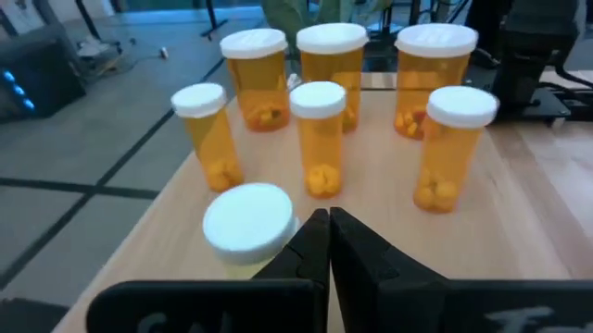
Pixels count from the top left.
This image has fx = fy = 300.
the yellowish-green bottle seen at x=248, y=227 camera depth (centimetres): 9.7
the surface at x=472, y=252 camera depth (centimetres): 13.8
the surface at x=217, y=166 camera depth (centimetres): 17.8
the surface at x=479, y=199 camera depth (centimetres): 16.3
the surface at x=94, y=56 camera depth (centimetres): 319.7
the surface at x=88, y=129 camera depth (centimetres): 232.3
